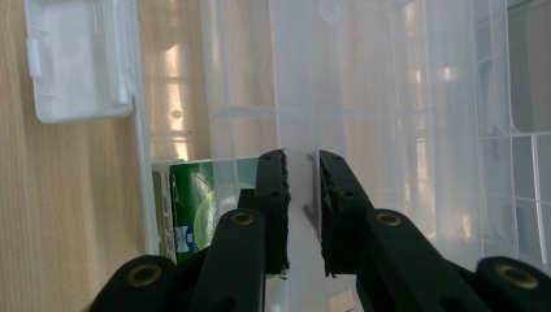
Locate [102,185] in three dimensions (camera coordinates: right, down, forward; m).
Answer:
(-0.128, 0.022, 0.209)

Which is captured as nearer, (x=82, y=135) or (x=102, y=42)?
(x=102, y=42)

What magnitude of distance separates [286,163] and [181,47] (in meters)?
0.20

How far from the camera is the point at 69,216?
19.7 centimetres

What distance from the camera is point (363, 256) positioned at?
74mm

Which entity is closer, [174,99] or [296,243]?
[296,243]

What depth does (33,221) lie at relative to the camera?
0.19 meters

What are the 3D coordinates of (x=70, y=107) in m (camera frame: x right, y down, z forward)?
(-0.103, -0.024, 0.142)

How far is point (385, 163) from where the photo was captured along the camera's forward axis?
0.20 metres

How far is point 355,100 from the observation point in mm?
186

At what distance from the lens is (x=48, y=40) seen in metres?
0.14

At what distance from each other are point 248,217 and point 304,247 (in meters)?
0.04

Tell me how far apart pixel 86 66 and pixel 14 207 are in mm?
115

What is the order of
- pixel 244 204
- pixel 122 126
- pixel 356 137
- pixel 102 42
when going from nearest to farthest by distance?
pixel 244 204 < pixel 102 42 < pixel 356 137 < pixel 122 126

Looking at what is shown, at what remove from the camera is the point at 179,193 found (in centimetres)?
16.1

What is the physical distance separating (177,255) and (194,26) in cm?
19.8

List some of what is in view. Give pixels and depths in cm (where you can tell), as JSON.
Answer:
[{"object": "clear wall", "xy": [293, 98]}, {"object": "green packet", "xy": [196, 200], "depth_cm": 16.4}]

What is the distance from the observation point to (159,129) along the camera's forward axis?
23.6cm
